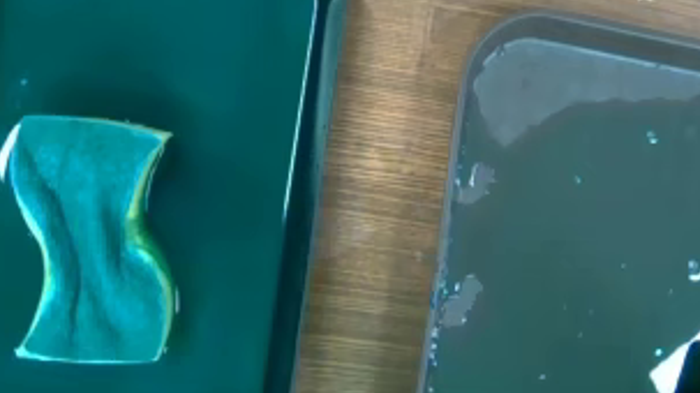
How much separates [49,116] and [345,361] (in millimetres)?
193

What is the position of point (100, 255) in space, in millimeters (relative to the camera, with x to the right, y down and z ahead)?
(-115, 27, 343)

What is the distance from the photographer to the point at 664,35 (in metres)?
0.422

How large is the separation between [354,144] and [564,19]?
0.134 meters

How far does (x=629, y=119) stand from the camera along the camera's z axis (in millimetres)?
429

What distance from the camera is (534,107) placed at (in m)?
0.417

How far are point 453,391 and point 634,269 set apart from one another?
122mm

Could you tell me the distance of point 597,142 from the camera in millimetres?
425

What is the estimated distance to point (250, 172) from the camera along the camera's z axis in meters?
0.385

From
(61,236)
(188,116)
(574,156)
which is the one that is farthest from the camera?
(574,156)

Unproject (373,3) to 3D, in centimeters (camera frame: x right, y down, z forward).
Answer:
(1.2, -10.4, 39.9)

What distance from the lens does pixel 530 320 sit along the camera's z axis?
0.420 meters

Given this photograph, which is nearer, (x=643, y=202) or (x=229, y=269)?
(x=229, y=269)

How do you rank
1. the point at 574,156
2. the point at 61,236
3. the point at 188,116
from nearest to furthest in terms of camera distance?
1. the point at 61,236
2. the point at 188,116
3. the point at 574,156

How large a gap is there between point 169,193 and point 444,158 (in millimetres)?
147

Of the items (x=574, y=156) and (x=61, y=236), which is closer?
(x=61, y=236)

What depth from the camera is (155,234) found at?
37.6 centimetres

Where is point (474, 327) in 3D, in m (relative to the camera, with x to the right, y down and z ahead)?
(0.065, 0.068, 0.414)

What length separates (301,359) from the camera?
15.61 inches

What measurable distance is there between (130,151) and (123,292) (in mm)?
65

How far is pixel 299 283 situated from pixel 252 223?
0.038 meters

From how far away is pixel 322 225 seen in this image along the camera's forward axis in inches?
15.61
